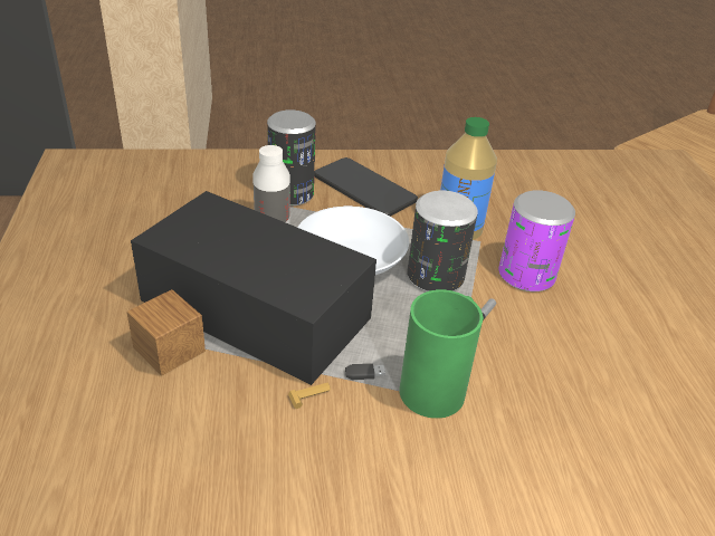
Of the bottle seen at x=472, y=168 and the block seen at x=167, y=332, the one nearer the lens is the block.
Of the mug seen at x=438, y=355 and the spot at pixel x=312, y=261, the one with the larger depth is the spot at pixel x=312, y=261.
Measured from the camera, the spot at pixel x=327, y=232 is 37.8 inches away.
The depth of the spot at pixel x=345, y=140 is 99.8 inches.
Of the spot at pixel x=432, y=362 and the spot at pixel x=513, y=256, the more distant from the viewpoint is the spot at pixel x=513, y=256.
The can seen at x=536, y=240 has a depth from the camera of 33.5 inches.
